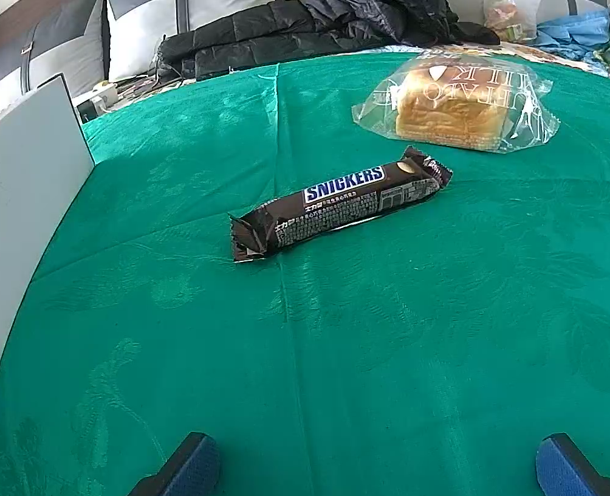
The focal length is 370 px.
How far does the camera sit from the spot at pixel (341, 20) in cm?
80.3cm from the camera.
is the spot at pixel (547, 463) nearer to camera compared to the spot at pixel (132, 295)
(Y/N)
Y
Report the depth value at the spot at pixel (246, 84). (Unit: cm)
That's 39.7cm.
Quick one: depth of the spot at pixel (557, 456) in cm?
I'd estimate 7.1cm.
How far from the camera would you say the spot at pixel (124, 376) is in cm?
It's about 13.2cm away.
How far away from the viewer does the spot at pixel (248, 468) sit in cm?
The depth is 9.9cm.
